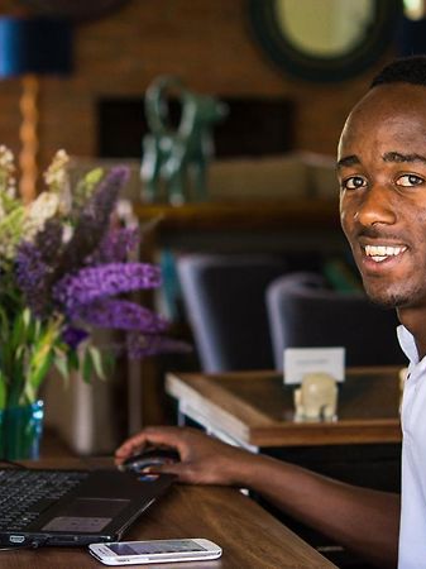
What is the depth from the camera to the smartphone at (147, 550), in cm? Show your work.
Edge pixels: (91, 555), (221, 548)
Physical size across the line of sight ≈ 15.8 cm
Size in the image = √((221 − 91)² + (555 − 548)²) = 130 px
Focal length ≈ 1460 px
Distance from the camera = focal length × physical size / size in the image = 1460 × 15.8 / 130 = 177.4 cm
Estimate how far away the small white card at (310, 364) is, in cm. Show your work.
Edge pixels: (283, 366), (345, 365)
Physical size across the line of sight ≈ 12.3 cm
Size in the image = √((345 − 283)² + (366 − 365)²) = 62 px
Distance from the camera = focal length × physical size / size in the image = 1460 × 12.3 / 62 = 289.6 cm
